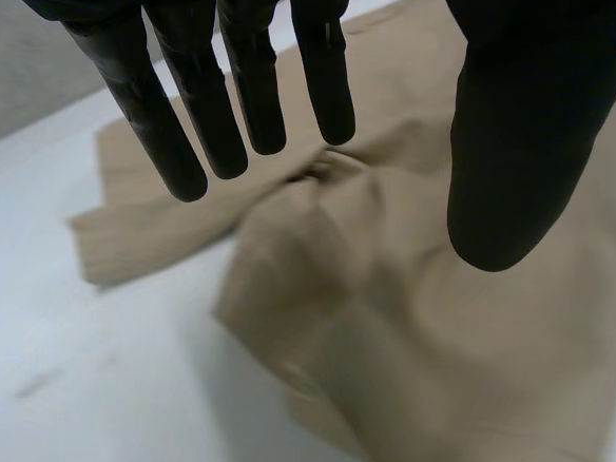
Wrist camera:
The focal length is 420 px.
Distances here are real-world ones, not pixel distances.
### Distance from the spot at (134, 257) to the spot at (72, 244)? Reply in plain English.
The real-world distance between the spot at (72, 244) and the spot at (134, 257) is approximately 9.4 centimetres.

### What distance is the spot at (222, 429) from the camera at? Reply in plain English.
In this image, the depth of the spot at (222, 429) is roughly 19.2 centimetres.

### Does the spot at (404, 400) lie beyond 40 centimetres of the camera?
no

### Which object, the spot at (454, 423) or the spot at (83, 435), has more distance to the camera? Reply in plain English.
Of the spot at (454, 423) and the spot at (83, 435), the more distant from the viewpoint is the spot at (83, 435).

### Estimate the camera's range to the spot at (13, 185). Reply in plain English.
The spot at (13, 185) is at a depth of 49.3 centimetres.

### Can you tell how far the spot at (72, 244) is from the camera? Reply in plain English.
From where the picture was taken, the spot at (72, 244) is about 35.3 centimetres away.

